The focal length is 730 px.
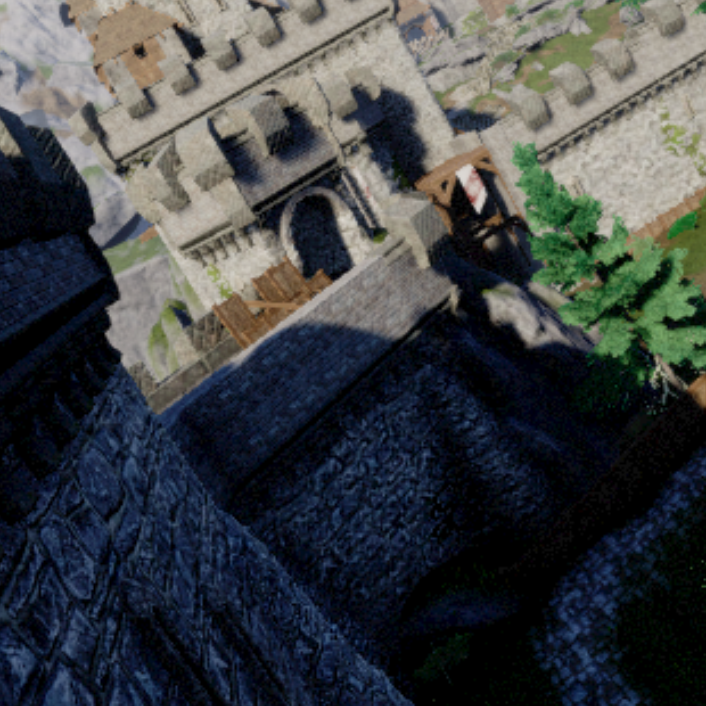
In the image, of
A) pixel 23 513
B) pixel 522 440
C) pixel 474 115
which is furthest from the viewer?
pixel 474 115

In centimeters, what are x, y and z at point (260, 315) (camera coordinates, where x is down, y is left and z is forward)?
(-145, 317, 2505)

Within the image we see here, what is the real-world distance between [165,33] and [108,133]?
44.6ft

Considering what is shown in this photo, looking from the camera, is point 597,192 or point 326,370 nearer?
point 326,370

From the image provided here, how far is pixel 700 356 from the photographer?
69.2ft

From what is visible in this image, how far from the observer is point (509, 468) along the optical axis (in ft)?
81.2

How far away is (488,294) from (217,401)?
11.7 meters

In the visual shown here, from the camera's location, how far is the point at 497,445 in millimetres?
24767

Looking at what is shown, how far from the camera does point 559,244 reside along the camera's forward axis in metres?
22.2

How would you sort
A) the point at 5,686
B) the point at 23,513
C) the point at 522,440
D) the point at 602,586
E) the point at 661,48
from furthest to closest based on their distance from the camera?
the point at 661,48 > the point at 522,440 > the point at 602,586 > the point at 23,513 > the point at 5,686

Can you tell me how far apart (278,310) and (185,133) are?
7105 millimetres

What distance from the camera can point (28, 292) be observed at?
803 cm

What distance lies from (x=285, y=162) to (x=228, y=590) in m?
18.7

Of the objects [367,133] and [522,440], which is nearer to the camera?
[522,440]

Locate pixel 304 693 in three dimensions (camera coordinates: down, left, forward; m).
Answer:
(5.20, 0.77, 12.10)

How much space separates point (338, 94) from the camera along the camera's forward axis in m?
39.8

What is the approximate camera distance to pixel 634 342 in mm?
24021

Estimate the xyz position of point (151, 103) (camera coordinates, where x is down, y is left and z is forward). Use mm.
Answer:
(-15240, 12163, 42425)

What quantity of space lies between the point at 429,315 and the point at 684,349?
783 cm

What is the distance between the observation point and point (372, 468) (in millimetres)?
23067

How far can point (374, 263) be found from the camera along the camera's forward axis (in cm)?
2323

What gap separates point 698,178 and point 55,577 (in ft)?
152
